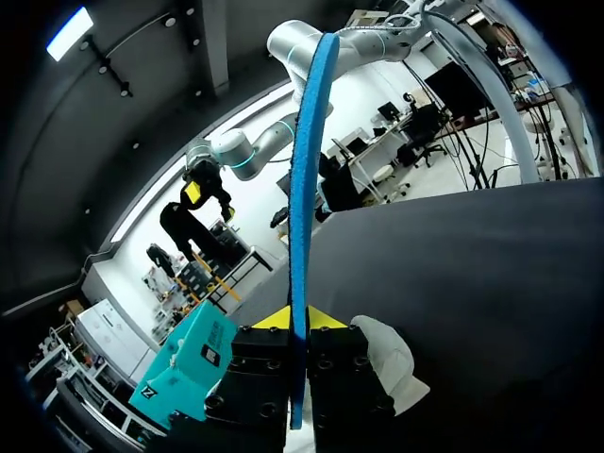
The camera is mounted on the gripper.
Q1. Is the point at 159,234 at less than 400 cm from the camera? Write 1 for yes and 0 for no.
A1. 1

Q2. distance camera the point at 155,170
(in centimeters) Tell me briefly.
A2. Depth: 240 cm.

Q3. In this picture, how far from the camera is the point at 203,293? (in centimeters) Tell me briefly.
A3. 253 cm, roughly.

